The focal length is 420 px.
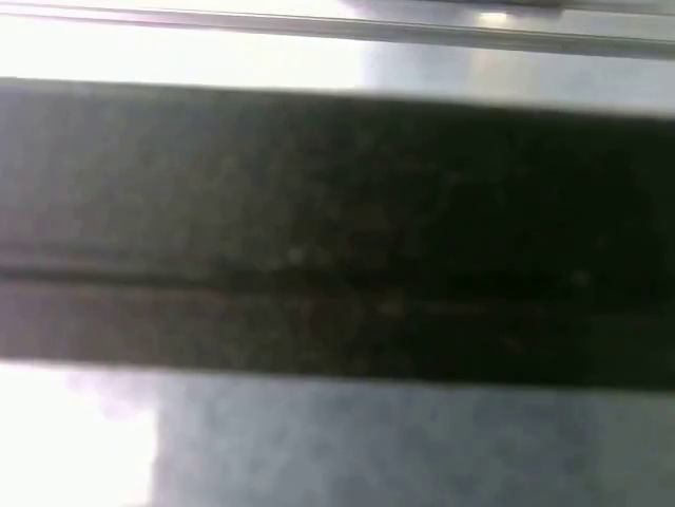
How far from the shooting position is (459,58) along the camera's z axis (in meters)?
0.20

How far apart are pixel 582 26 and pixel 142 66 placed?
213 mm

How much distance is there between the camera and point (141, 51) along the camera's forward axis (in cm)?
19.6

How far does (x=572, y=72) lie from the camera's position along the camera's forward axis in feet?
0.66

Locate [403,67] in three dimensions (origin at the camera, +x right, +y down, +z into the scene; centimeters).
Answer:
(3.3, -9.1, 20.0)

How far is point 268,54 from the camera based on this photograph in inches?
7.82

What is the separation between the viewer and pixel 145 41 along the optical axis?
0.645 feet

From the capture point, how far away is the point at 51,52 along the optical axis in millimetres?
195

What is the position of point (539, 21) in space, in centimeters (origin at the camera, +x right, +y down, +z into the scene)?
(9.9, -11.5, 20.1)

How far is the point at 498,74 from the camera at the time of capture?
20.0 centimetres

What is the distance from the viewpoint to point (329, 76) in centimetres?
19.8

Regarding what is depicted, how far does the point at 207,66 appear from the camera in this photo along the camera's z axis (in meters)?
0.20

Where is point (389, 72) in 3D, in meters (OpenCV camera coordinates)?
(0.026, -0.089, 0.199)

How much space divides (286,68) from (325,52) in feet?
0.07
